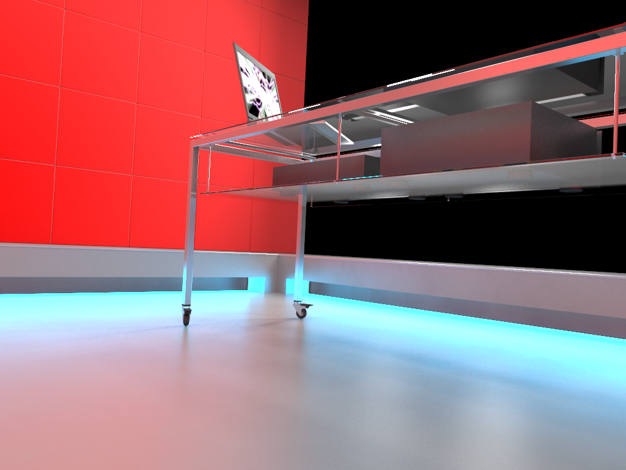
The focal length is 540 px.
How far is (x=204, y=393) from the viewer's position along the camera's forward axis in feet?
3.58

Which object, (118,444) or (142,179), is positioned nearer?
(118,444)

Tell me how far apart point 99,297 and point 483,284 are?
6.23ft

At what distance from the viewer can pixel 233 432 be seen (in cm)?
87

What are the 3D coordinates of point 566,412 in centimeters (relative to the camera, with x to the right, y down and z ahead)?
(50, 35, 107)

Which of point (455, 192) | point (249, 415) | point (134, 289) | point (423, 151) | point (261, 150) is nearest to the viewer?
point (249, 415)

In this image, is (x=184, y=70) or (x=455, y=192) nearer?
(x=455, y=192)

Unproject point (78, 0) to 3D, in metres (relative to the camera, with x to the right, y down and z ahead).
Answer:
(-1.52, -1.51, 3.51)

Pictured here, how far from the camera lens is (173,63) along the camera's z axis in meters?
3.94

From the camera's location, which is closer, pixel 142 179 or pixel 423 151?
pixel 423 151

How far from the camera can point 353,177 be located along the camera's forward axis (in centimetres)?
156

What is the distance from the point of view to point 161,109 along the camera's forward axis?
12.7ft

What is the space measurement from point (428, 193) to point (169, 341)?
0.89 m

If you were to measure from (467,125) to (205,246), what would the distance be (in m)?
3.11

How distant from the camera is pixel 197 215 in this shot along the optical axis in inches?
161

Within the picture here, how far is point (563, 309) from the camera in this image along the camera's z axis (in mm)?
2146

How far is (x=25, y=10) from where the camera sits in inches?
130

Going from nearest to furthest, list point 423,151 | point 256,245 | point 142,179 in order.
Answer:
1. point 423,151
2. point 142,179
3. point 256,245

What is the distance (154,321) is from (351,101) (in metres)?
1.17

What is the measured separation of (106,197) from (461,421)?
3.19m

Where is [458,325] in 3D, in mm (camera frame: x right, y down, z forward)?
(629, 389, 2339)

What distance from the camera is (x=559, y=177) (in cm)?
114

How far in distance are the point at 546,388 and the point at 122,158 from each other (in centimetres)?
319
